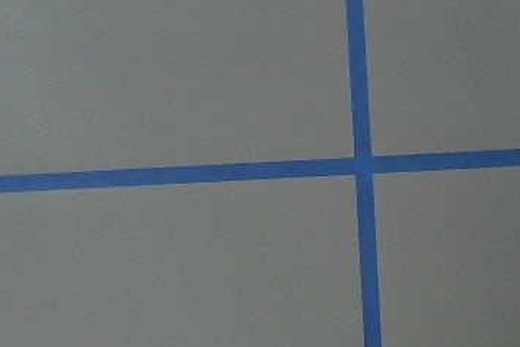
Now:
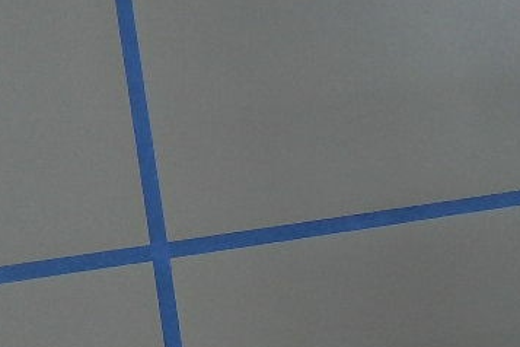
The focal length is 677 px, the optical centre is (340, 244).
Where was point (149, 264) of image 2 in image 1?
[351, 177]
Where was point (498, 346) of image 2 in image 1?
out of view
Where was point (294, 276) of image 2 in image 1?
[501, 206]
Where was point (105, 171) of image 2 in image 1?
[316, 76]
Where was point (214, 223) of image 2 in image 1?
[422, 141]
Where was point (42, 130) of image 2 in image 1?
[257, 28]
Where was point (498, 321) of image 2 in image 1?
out of view
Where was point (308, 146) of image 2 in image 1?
out of view
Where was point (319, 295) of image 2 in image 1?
out of view
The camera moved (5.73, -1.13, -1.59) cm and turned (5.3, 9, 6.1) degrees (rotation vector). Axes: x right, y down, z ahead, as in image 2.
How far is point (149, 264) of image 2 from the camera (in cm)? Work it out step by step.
In image 1: (351, 177)
Lens distortion: small
Corrected for the turn = (351, 177) rotated by (-5.3, -9, -6.1) degrees = (240, 244)
Disparity in x = 240 - 149 = 91 px
Pixels from centre = 240 - 340 = -100 px
Depth = (focal length × move right - pixels from centre × move ahead) / disparity = (677 × 5.73 - (-100) × (-1.59)) / 91 = (3879.21 - 159) / 91 = 3720.21 / 91 = 40.9 cm
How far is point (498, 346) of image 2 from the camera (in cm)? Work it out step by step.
In image 1: out of view, so can't triangulate
Depth by eye ≈ 43.2 cm
